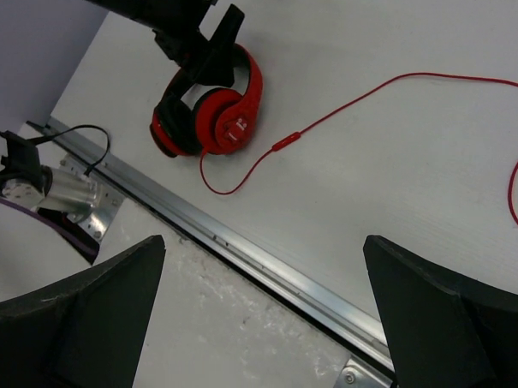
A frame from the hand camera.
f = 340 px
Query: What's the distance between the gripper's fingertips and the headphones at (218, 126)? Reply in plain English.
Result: Distance from the fingertips to the headphones at (218, 126): 28.8 cm.
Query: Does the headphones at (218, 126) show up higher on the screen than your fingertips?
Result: Yes.
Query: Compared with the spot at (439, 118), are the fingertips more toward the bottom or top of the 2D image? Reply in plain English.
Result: The fingertips are nearer the bottom of the 2D image than the spot at (439, 118).
